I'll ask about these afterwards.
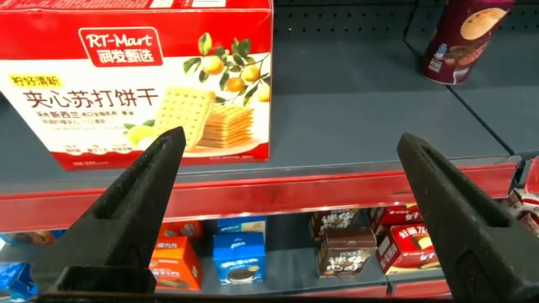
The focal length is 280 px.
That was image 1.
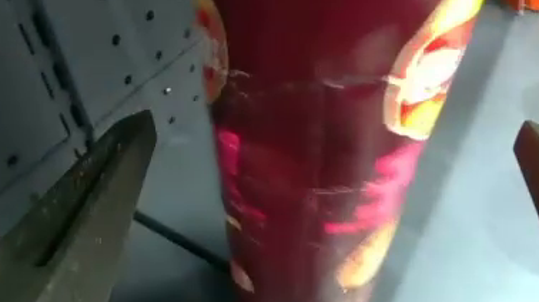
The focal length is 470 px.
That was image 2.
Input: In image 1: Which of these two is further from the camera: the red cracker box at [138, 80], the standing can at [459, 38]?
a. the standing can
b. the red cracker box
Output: a
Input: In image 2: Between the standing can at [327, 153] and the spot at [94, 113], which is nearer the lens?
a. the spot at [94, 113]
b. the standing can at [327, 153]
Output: b
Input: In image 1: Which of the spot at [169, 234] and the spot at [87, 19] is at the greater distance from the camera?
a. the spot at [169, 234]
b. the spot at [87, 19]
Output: a
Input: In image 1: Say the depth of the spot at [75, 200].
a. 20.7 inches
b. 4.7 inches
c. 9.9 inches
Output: c
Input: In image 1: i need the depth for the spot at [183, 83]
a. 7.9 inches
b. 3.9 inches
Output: a
